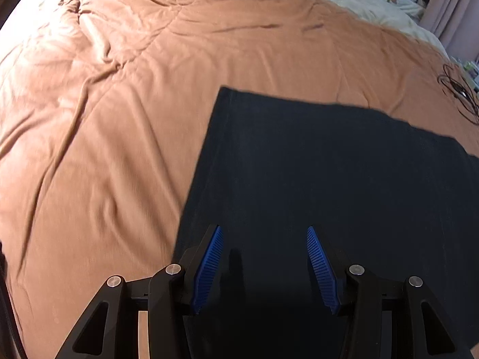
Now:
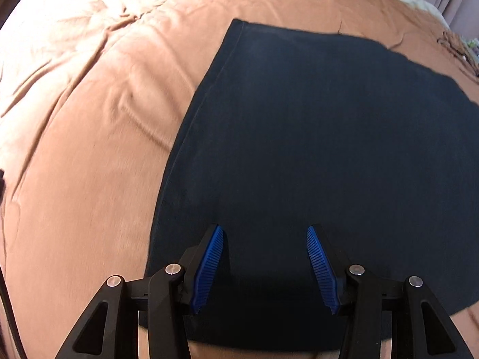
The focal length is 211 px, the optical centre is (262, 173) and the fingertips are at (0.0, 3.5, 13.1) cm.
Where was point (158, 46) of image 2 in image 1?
[138, 125]
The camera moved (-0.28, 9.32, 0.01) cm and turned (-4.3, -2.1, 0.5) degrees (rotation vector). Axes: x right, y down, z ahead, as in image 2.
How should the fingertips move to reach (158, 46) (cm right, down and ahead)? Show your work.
Same point in image 1: (138, 125)
Lens distortion: too large to triangulate
Depth by eye ≈ 20.9 cm
Right of the camera ≈ -13.3 cm
Down from the camera ≈ -16.3 cm
Offset = (right, down, depth) - fingertips = (-13.3, -16.3, 20.9) - (0.0, 3.5, 13.1) = (-13.3, -19.8, 7.8) cm
Between the fingers? no
